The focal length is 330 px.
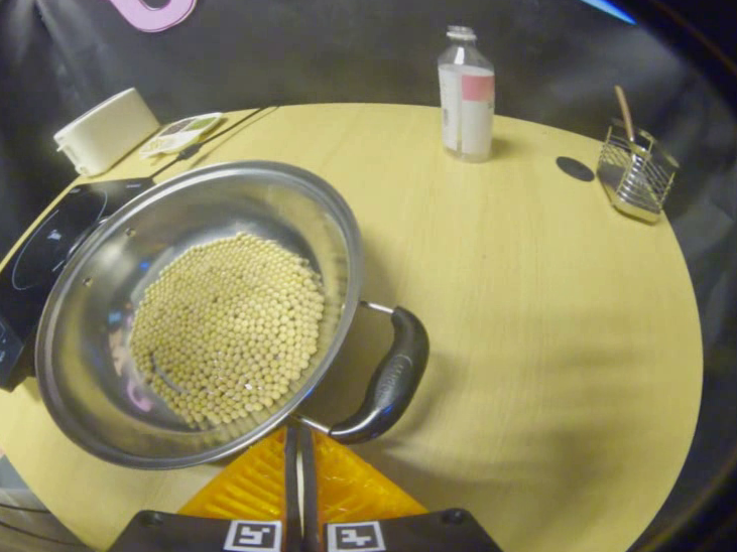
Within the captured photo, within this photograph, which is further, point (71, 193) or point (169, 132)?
point (169, 132)

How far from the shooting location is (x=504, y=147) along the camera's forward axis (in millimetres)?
364

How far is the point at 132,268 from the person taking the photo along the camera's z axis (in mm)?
233

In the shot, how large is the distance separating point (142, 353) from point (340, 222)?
190 millimetres

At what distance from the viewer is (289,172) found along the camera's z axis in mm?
224

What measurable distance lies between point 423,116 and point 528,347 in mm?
397

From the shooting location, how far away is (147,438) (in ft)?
0.460

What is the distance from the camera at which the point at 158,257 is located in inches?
9.69

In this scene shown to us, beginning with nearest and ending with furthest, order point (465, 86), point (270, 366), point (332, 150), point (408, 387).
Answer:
1. point (408, 387)
2. point (270, 366)
3. point (465, 86)
4. point (332, 150)

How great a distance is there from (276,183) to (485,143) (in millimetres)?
240

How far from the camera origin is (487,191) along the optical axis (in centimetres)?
30.8

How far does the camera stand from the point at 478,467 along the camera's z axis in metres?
0.156

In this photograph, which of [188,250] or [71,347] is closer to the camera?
[71,347]

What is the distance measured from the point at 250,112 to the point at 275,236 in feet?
1.408

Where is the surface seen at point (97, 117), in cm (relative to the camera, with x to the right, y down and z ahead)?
(-48.9, -37.5, 38.3)

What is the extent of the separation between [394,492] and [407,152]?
1.229 ft

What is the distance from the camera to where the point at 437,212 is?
0.292m

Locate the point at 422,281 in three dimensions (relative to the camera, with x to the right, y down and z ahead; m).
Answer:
(0.042, 0.004, 0.244)

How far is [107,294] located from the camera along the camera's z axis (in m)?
0.213

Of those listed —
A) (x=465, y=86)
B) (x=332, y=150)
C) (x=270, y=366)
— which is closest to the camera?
(x=270, y=366)

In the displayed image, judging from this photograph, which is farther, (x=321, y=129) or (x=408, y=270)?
(x=321, y=129)

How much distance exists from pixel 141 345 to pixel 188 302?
5.7 cm

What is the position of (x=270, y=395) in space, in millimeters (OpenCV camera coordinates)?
(-59, 85, 182)
